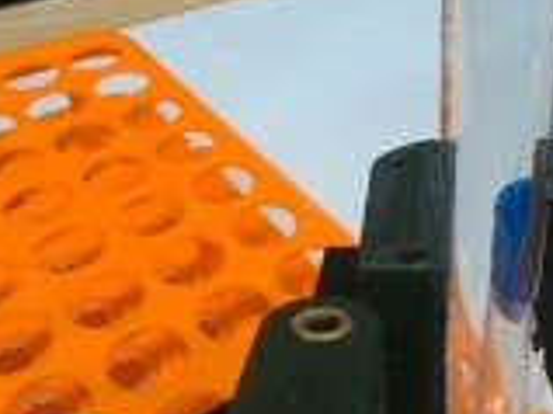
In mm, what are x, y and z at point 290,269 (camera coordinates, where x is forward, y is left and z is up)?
(202, -4, -16)

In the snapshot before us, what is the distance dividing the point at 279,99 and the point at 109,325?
0.597 feet

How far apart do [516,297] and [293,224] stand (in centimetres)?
13.6

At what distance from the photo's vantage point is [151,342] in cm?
18.6

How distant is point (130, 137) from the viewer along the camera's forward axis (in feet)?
0.807

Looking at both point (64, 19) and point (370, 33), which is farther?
point (64, 19)

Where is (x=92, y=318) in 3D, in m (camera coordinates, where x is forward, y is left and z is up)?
(0.195, 0.043, -0.027)

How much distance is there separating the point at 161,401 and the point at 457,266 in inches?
4.17

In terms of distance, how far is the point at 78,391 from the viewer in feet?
0.583

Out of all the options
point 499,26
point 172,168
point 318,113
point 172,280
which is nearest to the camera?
point 499,26

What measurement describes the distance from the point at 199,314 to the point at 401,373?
0.372 feet

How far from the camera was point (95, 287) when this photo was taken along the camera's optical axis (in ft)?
0.656

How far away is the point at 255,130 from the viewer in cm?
33.1

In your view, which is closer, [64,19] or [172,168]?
[172,168]

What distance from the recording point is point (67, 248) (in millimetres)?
212

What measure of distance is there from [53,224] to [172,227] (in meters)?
0.032

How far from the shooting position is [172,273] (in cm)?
20.4

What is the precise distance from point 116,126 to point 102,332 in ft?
0.276

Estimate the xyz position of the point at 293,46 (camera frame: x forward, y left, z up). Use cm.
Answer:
(38.6, -1.0, 8.1)

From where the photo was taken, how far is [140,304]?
0.195 metres

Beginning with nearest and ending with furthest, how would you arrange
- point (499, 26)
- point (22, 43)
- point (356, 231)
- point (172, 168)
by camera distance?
point (499, 26) → point (172, 168) → point (356, 231) → point (22, 43)

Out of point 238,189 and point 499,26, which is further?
point 238,189

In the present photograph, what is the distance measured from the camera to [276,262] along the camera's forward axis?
0.201 metres
